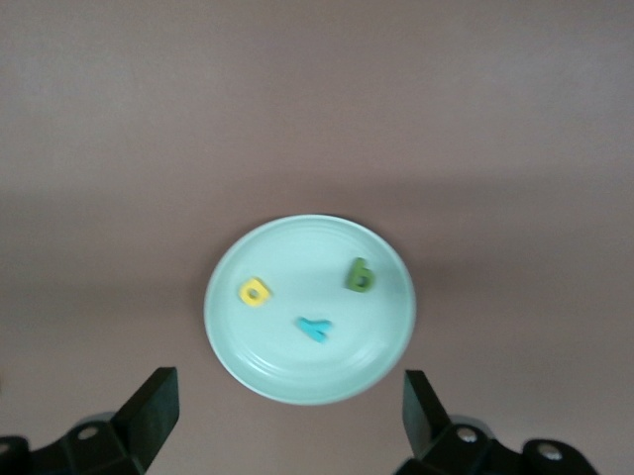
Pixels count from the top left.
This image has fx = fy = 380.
the blue plate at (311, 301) observed depth (inches) = 15.1
